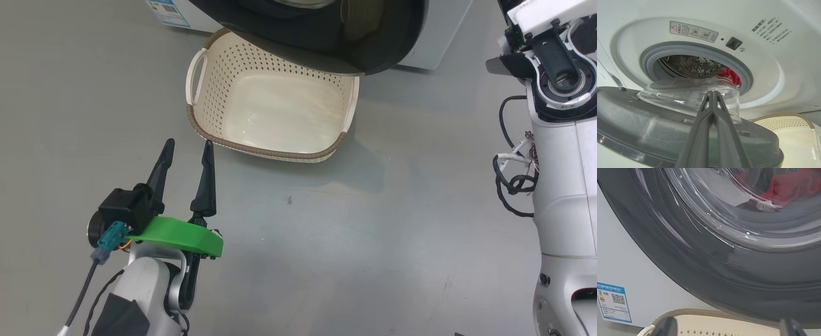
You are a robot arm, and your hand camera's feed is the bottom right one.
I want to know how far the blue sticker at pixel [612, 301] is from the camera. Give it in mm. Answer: Around 515 mm
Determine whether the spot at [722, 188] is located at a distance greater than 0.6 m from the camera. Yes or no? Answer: No
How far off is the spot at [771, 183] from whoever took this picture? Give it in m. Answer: Around 0.382 m
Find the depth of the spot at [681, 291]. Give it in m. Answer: Around 0.465 m
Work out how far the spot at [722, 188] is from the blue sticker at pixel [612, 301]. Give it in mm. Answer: Around 307 mm
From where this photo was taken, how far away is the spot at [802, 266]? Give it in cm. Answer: Around 34.2 cm
